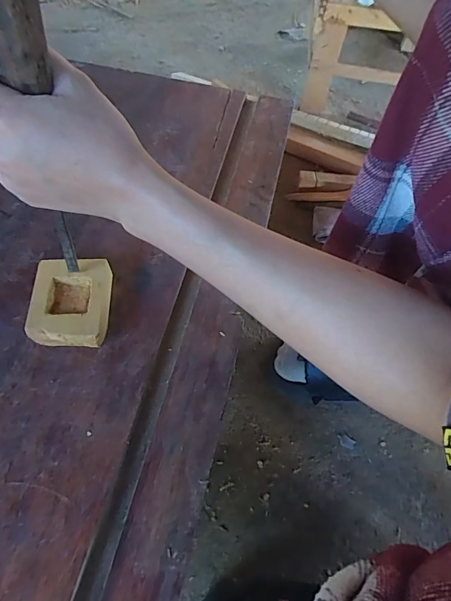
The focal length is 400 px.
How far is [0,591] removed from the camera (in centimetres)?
27.8

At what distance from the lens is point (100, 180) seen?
0.239 m

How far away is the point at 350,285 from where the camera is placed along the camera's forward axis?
225 millimetres

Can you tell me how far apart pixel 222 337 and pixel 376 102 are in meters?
0.807

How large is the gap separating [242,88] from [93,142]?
0.814 m

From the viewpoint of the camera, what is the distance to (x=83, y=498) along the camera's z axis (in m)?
0.309

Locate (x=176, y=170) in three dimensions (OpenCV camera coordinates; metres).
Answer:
(-0.061, -0.163, 0.496)

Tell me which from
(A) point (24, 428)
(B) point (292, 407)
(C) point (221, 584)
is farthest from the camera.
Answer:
(B) point (292, 407)

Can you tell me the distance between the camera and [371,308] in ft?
0.718

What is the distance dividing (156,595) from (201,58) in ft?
3.592

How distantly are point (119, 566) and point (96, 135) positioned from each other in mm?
298

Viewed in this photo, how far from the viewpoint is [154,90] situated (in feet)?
1.919

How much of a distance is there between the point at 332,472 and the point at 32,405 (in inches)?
14.32

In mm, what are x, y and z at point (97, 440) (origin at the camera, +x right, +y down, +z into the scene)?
(-107, 117, 331)

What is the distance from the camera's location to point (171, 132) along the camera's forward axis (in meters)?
0.536

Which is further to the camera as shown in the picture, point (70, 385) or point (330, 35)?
point (330, 35)

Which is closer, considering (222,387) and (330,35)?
(222,387)

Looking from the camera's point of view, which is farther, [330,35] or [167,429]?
[330,35]

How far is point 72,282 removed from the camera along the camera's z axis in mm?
382

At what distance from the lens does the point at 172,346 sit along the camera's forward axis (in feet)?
1.277

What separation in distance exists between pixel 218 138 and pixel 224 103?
8.3 centimetres

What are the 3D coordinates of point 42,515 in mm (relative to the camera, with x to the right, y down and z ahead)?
(-140, 164, 303)

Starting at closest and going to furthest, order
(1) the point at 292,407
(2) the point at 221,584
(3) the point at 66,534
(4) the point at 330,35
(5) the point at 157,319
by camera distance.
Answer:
(3) the point at 66,534 → (5) the point at 157,319 → (2) the point at 221,584 → (1) the point at 292,407 → (4) the point at 330,35
